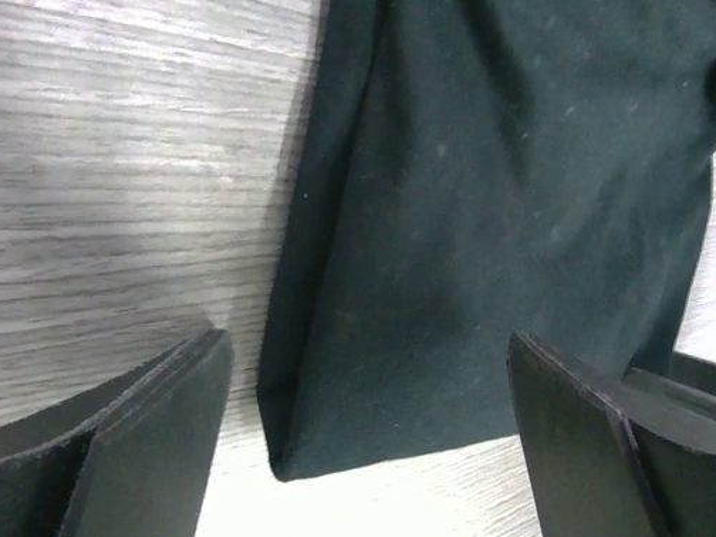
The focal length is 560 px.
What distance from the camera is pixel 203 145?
0.139m

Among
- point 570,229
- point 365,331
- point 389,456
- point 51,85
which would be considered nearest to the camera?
point 51,85

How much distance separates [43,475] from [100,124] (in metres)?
0.083

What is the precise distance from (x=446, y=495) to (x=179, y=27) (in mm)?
201

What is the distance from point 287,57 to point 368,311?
0.073 m

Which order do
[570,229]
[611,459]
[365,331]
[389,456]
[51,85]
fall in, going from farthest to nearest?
[570,229] → [389,456] → [365,331] → [51,85] → [611,459]

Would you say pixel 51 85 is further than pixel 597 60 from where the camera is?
No

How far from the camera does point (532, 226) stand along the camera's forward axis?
0.633ft

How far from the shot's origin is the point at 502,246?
186 mm

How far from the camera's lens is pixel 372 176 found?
15.6cm

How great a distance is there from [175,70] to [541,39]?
4.36 inches

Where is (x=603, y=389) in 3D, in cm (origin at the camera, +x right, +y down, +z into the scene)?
(4.5, 2.2, 9.9)

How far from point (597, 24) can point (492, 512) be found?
0.697 ft

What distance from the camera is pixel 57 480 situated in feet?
0.228

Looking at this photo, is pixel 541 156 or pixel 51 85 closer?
pixel 51 85

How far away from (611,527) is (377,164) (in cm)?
10.6

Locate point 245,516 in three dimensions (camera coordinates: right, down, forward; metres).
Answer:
(-0.035, 0.077, 0.173)

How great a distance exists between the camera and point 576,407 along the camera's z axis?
98mm

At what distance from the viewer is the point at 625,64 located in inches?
7.83

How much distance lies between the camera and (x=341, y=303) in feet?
0.520

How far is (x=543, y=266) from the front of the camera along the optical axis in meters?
0.202

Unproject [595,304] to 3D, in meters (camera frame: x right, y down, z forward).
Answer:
(0.097, 0.015, 0.222)

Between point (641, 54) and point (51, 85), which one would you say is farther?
point (641, 54)
